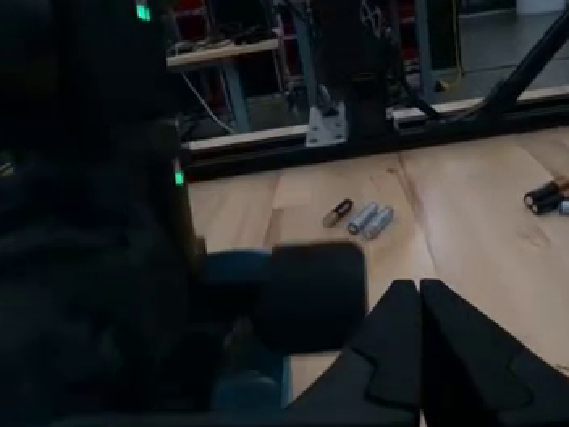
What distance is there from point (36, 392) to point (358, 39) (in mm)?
480

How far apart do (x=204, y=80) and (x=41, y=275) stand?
3096mm

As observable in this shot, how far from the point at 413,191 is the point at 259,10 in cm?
272.7

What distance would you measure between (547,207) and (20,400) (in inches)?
15.61

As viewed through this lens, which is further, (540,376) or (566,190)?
(566,190)

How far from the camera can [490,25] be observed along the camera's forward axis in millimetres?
4850

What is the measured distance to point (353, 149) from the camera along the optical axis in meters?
0.626

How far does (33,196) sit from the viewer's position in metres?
0.181

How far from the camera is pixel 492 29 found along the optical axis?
4804mm

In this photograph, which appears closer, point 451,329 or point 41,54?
point 451,329

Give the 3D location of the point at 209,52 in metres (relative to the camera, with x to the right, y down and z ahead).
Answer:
(-0.361, -0.797, 2.680)

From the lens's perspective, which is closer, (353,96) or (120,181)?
(120,181)

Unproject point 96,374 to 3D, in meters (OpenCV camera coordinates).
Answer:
(-0.048, 0.042, 0.145)

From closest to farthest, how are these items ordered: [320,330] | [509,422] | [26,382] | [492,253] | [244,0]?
[509,422]
[26,382]
[320,330]
[492,253]
[244,0]

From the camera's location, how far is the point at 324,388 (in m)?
0.063

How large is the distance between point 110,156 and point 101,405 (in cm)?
7.8

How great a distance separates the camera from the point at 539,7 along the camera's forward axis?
4686 mm

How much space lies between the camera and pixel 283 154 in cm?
64.0

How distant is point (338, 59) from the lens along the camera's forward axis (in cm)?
56.2

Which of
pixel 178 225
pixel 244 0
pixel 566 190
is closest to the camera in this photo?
pixel 178 225

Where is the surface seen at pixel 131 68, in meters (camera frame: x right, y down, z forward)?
(-0.050, -0.048, 0.185)

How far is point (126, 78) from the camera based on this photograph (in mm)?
184
